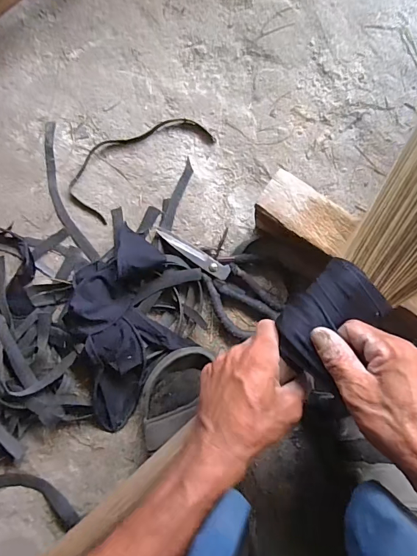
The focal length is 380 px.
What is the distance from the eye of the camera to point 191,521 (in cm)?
29.5

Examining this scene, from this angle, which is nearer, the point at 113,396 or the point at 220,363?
the point at 220,363

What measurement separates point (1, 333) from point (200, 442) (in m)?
0.327

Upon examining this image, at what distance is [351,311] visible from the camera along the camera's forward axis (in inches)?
13.57

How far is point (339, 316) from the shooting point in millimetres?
346

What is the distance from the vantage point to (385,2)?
1.636 ft

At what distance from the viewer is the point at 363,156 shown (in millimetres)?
500

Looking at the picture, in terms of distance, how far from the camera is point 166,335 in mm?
491

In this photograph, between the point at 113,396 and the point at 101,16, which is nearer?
the point at 113,396

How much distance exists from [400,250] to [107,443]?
43.0 cm

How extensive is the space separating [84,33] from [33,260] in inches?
13.73

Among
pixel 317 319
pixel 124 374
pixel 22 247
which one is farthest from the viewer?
pixel 22 247

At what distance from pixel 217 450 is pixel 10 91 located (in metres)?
0.585

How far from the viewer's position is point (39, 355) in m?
0.520

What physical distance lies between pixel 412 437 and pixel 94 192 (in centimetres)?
47.2

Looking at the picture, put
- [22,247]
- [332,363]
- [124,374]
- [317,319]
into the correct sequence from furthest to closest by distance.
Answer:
1. [22,247]
2. [124,374]
3. [317,319]
4. [332,363]

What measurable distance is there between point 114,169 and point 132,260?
0.150 metres

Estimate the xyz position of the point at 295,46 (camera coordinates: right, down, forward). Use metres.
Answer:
(0.118, -0.316, 0.519)

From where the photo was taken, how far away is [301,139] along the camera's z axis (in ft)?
1.673

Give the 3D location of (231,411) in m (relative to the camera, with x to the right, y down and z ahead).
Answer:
(0.021, 0.117, 0.334)

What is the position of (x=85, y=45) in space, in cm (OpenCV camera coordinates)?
(-18.5, -34.8, 56.9)

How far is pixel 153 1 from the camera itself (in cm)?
55.4

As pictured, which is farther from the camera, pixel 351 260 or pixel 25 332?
pixel 25 332
